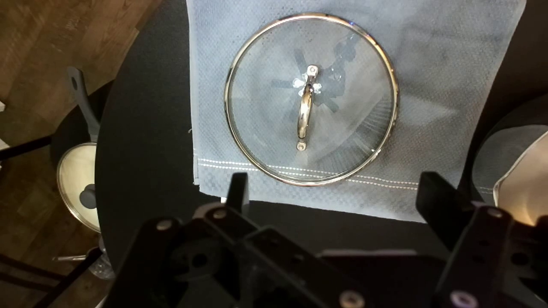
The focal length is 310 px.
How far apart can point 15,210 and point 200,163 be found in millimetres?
1852

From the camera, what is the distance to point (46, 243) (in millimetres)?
1817

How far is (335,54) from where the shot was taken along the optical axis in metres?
0.439

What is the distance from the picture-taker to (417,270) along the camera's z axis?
0.297 feet

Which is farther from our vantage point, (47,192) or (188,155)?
(47,192)

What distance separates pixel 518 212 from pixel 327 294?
15.27 inches

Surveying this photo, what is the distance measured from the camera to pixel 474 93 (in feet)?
1.386

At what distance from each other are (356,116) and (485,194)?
0.194 m

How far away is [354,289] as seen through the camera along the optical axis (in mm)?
72

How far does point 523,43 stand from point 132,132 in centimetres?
58.6

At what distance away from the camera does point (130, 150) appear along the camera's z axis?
1.808 ft

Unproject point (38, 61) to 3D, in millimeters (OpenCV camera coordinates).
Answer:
(-1040, -410, 1384)

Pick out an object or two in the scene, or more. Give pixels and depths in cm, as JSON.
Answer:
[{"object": "lidded pan", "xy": [78, 170], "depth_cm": 84.8}, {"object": "table", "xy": [141, 128], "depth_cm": 53.4}]

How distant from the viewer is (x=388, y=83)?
435 mm

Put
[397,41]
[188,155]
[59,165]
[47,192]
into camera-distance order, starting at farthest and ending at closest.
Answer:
[47,192], [59,165], [188,155], [397,41]

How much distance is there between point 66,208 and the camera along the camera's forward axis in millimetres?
1714

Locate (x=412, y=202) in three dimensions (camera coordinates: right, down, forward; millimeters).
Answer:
(213, 74, 490)

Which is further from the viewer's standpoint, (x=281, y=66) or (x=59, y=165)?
(x=59, y=165)
